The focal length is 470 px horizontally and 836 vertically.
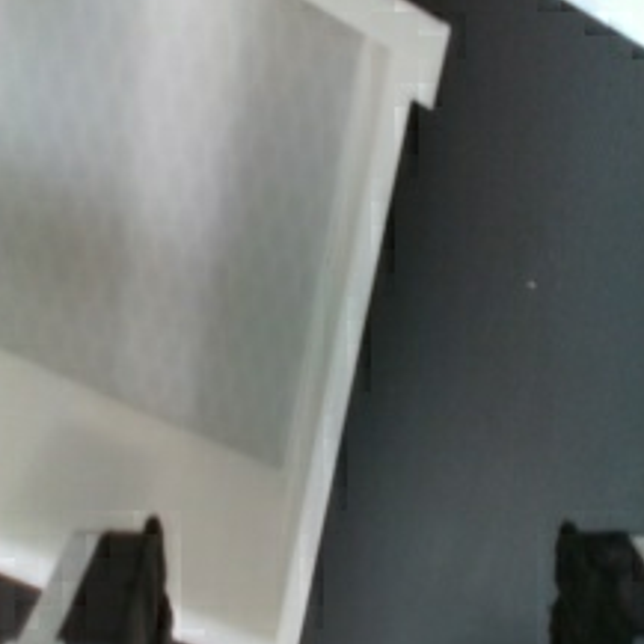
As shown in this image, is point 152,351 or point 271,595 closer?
point 271,595

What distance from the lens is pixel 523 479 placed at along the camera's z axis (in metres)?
0.15

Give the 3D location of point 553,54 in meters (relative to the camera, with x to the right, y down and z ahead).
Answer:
(0.059, -0.039, 0.120)

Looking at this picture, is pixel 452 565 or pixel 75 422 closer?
pixel 75 422

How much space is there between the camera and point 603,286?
5.28 inches

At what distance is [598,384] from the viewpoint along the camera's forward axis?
0.14 meters

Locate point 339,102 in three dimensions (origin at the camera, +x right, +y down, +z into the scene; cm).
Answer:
(0.5, -3.2, 12.1)

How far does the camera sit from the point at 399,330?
13.6 cm

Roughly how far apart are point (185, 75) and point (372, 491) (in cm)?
8.7

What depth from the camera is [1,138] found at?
0.12 meters

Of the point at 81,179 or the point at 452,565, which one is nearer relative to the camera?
the point at 81,179

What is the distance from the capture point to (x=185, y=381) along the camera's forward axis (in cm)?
13.7

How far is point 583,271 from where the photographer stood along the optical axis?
5.23 inches

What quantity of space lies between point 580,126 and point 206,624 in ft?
0.39

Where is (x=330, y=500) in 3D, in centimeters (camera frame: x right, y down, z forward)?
(0.3, 3.2, 14.8)

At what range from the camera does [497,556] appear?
15.4cm

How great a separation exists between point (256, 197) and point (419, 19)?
60 mm

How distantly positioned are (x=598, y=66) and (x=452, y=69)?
1.49 inches

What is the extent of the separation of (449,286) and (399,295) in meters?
0.01

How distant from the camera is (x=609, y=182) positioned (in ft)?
0.42

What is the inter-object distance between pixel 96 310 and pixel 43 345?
17 millimetres
